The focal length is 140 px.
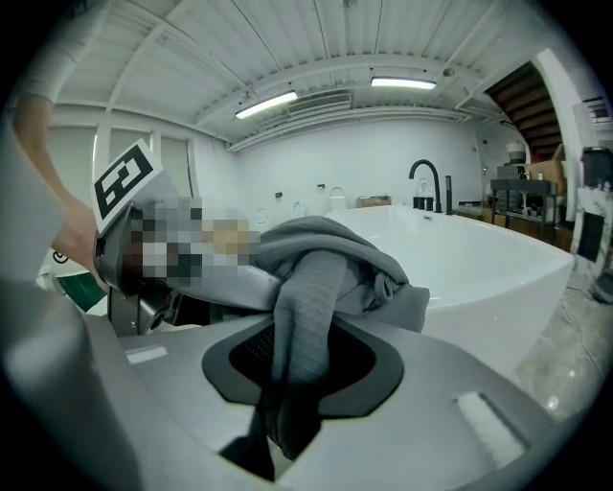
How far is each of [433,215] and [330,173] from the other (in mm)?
2826

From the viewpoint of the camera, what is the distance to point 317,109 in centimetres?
229.3

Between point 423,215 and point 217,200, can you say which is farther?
point 217,200

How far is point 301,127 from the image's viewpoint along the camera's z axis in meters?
2.643

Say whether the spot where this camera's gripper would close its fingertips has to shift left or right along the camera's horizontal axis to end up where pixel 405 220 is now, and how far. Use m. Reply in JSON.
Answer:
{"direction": "right", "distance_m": 0.735}

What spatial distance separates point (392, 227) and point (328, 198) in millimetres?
2234

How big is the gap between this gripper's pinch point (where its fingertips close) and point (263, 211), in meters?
3.527

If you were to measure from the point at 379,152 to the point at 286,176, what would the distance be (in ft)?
7.281

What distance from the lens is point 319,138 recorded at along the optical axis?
292.9 cm

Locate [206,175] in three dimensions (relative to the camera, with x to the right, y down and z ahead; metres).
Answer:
(-2.131, -1.372, 2.502)

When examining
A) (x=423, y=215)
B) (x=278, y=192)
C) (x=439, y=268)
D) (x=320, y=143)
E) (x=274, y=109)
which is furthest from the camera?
(x=278, y=192)

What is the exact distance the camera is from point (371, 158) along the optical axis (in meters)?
2.792

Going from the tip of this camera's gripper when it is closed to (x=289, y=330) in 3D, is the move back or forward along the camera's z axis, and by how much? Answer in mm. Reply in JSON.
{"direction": "back", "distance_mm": 34}

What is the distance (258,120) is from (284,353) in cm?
394.3

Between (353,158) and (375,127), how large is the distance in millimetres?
930

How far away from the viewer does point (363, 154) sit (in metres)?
2.807

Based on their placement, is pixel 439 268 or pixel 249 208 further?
pixel 249 208

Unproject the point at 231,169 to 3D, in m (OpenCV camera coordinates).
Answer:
(-1.973, -1.828, 3.227)

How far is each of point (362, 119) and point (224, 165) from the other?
3.363 metres

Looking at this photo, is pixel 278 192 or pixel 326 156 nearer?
pixel 326 156

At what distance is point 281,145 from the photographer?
3167 millimetres

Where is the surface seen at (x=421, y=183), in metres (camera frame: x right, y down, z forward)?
(2.501, -1.260, 2.590)

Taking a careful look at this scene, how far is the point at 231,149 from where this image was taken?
118.42 inches

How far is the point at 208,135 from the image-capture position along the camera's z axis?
2416 mm

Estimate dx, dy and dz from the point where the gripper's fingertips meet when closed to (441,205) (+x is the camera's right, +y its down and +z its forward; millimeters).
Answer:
(714, -240, 494)

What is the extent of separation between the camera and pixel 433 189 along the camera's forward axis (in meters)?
2.580

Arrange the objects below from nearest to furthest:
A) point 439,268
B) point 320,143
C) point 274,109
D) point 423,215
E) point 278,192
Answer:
1. point 439,268
2. point 423,215
3. point 274,109
4. point 320,143
5. point 278,192
